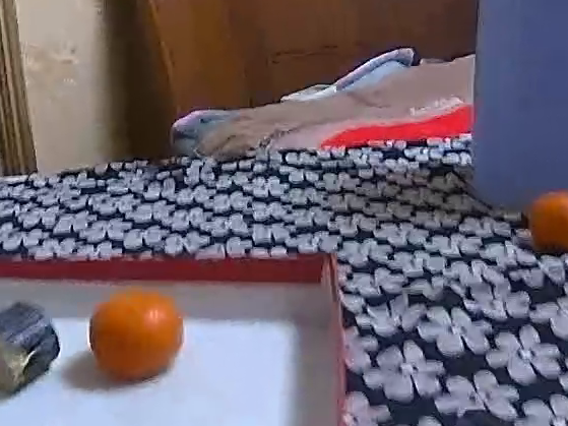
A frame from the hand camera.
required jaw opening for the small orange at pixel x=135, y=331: 1.7 inches
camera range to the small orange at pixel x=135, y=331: 13.2 inches
